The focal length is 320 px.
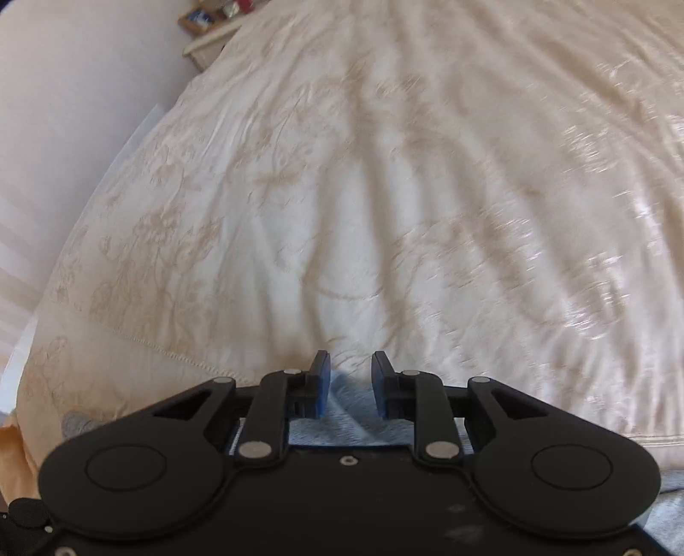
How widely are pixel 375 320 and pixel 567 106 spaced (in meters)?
0.26

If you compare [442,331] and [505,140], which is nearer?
[442,331]

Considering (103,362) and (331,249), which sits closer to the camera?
(331,249)

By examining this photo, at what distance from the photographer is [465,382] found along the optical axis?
0.16m

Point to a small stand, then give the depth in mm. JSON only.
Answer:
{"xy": [208, 50], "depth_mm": 1157}

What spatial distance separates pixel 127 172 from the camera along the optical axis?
0.42m

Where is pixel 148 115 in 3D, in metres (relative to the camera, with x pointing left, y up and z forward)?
(0.926, 0.765, 1.091)

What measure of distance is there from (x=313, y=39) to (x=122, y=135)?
110.2cm

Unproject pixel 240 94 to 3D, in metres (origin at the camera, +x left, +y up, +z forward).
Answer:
(0.163, 0.278, 0.392)

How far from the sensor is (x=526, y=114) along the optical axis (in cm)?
21.9

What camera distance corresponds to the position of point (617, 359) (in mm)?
135

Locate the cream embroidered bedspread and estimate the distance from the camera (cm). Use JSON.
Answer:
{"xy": [384, 192], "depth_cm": 23.0}

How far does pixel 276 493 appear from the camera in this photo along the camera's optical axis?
0.04 metres

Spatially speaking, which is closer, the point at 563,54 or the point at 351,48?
the point at 563,54

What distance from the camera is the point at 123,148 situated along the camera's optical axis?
39.93 inches

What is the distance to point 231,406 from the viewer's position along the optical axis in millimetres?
80

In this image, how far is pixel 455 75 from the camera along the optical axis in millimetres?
267

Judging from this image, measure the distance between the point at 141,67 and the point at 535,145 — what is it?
1.60 metres

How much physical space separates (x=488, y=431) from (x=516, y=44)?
16.71 inches
